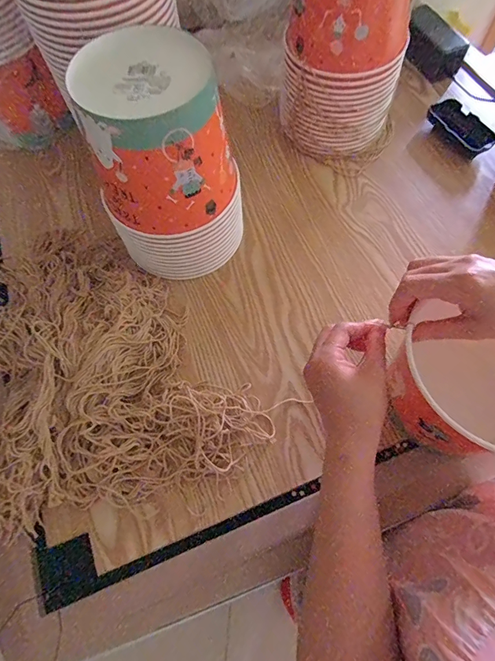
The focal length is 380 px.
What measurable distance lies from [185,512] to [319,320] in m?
0.262

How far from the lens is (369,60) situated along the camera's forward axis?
46.9 cm

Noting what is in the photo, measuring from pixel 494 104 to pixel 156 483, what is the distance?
72.2 cm

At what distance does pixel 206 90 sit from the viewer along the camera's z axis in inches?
13.57

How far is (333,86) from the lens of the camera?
1.622 feet

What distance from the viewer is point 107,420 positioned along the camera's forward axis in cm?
39.3

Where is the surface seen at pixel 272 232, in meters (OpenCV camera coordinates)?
(0.036, -0.135, 0.532)

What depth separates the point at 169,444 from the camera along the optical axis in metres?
0.400

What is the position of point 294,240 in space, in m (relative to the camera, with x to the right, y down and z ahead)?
(0.065, -0.123, 0.525)

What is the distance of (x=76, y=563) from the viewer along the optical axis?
14.93 inches

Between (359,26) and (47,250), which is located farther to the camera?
(47,250)

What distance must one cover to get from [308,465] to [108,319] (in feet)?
0.894

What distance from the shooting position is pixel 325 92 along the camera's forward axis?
502 millimetres

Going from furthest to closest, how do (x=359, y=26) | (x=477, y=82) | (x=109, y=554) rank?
(x=477, y=82)
(x=359, y=26)
(x=109, y=554)

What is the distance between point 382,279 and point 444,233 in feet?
0.383

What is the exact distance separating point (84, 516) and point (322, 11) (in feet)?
1.978

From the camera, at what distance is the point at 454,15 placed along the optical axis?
102.6 cm

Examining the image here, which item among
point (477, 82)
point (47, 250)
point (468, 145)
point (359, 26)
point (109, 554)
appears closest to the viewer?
point (109, 554)

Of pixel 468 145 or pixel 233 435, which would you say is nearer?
pixel 233 435

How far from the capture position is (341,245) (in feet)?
1.701

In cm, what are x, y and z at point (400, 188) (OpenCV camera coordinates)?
(22.2, -20.5, 55.2)

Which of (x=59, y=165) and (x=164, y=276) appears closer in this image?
(x=164, y=276)

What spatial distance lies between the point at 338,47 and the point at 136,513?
1.871ft
